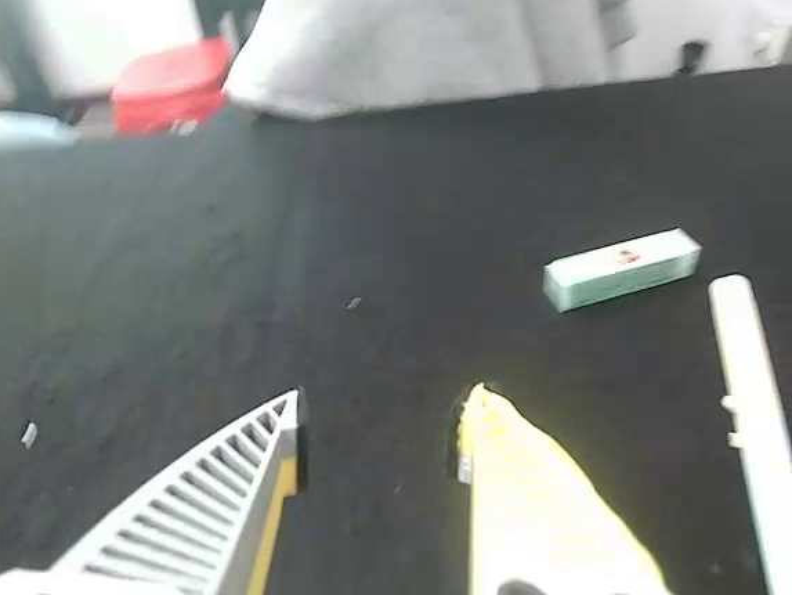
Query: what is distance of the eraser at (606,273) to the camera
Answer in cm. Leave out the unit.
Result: 26.1
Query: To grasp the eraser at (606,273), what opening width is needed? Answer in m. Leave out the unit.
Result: 0.021
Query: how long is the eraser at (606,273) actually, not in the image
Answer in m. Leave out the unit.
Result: 0.065
